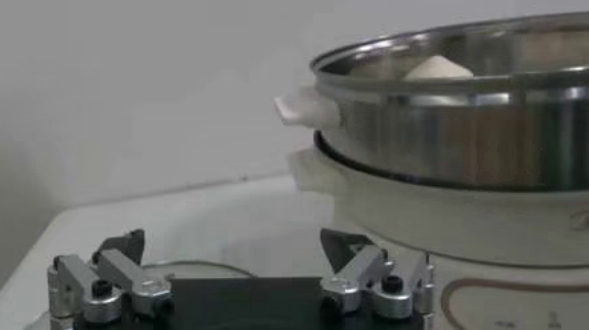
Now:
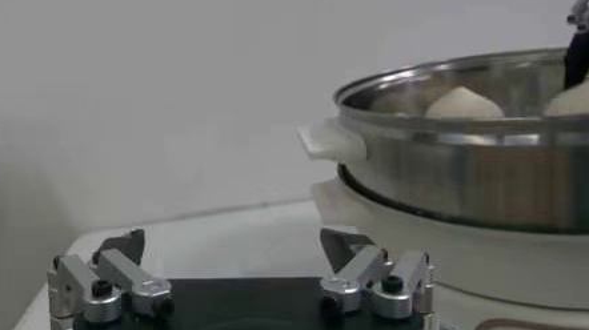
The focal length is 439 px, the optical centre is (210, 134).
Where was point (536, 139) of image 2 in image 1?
[506, 98]
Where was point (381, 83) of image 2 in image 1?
[358, 52]
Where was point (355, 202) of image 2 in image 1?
[330, 169]
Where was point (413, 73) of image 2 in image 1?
[390, 43]
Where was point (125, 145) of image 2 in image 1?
[103, 120]
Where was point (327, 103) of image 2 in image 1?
[303, 70]
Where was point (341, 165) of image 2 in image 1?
[317, 132]
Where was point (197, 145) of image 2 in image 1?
[177, 119]
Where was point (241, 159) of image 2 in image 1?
[221, 133]
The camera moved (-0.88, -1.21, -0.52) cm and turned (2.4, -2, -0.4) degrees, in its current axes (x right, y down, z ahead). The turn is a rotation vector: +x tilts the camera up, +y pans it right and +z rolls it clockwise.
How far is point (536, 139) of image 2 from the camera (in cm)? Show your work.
Same point in image 1: (506, 98)
Lens distortion: small
With the camera's turn undone = (506, 98) rotated by (-2.4, 2, 0.4) degrees = (528, 118)
Disparity in y = 118 - 139 = -21 px
Pixels from centre = 118 - 134 = -16 px
Depth = (focal length * move down - pixels from centre * move ahead) / disparity = (439 * (-1.21) - (-16) * (-0.52)) / (-21) = (-531.19 - 8.32) / (-21) = -539.51 / (-21) = 25.7 cm
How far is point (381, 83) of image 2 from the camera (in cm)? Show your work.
Same point in image 1: (358, 52)
Lens distortion: small
With the camera's turn undone = (358, 52) rotated by (-2.4, 2, 0.4) degrees = (375, 71)
Disparity in y = 71 - 83 = -12 px
Pixels from centre = 71 - 134 = -63 px
Depth = (focal length * move down - pixels from centre * move ahead) / disparity = (439 * (-1.21) - (-63) * (-0.52)) / (-12) = (-531.19 - 32.76) / (-12) = -563.95 / (-12) = 47.0 cm
